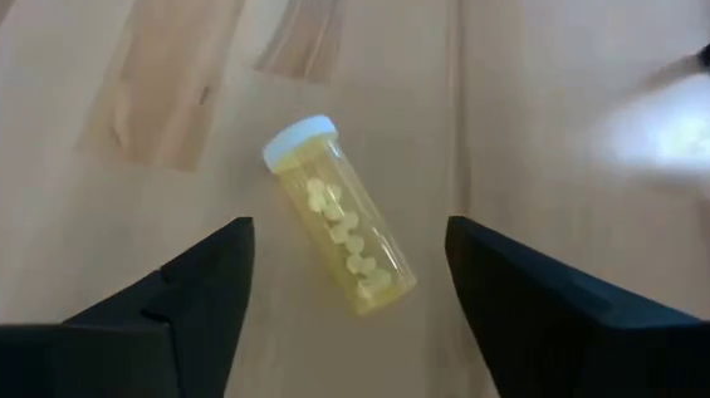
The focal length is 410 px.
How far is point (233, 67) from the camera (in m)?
0.163
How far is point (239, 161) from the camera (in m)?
0.148
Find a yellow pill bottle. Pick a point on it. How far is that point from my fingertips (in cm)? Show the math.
Where the fingertips would meet: pixel (361, 236), depth ≈ 10.9 cm
Yellow pill bottle: pixel (303, 155), depth ≈ 13.6 cm
Forward = object depth - fingertip depth = 13.6 - 10.9 = 2.7 cm
Right of the fingertips ≈ -1.7 cm
Down from the fingertips ≈ -2.3 cm
Total distance = √(forward² + right² + down²) = √(2.7² + (-1.7)² + (-2.3)²) = 3.9 cm
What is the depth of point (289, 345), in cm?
12.8
